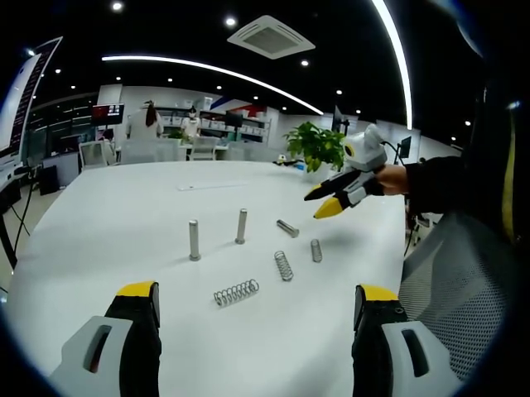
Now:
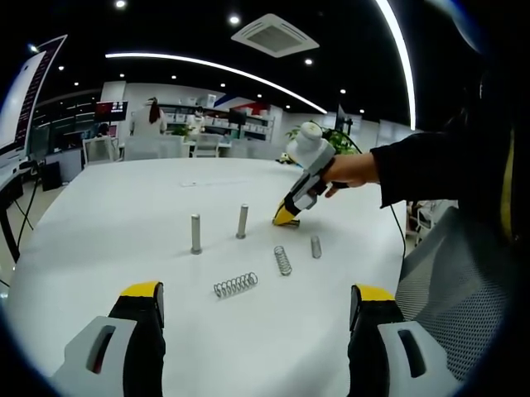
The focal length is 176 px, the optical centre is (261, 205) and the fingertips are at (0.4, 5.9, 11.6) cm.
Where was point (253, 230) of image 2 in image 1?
[253, 235]
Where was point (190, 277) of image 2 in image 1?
[189, 285]
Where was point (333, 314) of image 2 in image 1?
[335, 319]
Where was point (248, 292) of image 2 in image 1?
[249, 299]
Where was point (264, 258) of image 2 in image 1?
[264, 263]
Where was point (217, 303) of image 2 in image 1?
[217, 311]
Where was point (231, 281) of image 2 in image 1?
[231, 289]
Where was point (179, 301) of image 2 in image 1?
[178, 309]
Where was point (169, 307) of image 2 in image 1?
[167, 312]
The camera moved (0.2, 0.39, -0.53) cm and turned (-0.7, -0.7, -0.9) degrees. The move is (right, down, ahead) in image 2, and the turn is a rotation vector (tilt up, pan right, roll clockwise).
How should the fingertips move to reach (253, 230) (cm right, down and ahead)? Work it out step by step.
Match in image 1: (253, 235)
Lens distortion: small
Corrected for the turn = (253, 235) rotated by (0.7, 0.7, 0.9) degrees = (255, 233)
Shift in y = 233 - 230 = 3 px, too small to triangulate
Estimated depth ≈ 32.7 cm
Right of the camera ≈ -1.4 cm
Down from the camera ≈ 4.8 cm
From the fingertips = (right, down, depth) - fingertips = (-1.4, 4.8, 32.7) - (0.4, 5.9, 11.6) = (-1.8, -1.1, 21.1) cm
Would closing now pinch that exact spot? no
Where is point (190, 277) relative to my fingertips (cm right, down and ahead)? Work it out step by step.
Match in image 1: (189, 285)
Lens distortion: too large to triangulate
Estimated depth ≈ 18.9 cm
Right of the camera ≈ -8.7 cm
Down from the camera ≈ 8.9 cm
From the fingertips = (right, down, depth) - fingertips = (-8.7, 8.9, 18.9) - (0.4, 5.9, 11.6) = (-9.1, 3.0, 7.3) cm
Would closing now pinch that exact spot? no
